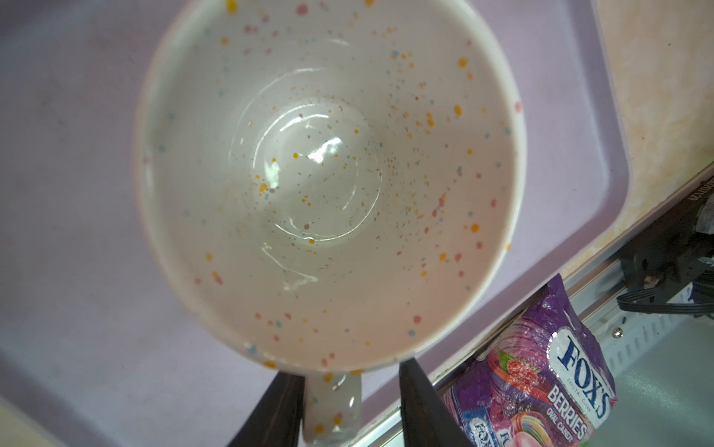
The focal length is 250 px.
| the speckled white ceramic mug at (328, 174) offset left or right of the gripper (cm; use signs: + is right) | -1.1 |
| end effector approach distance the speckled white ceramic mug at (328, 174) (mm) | 73 |
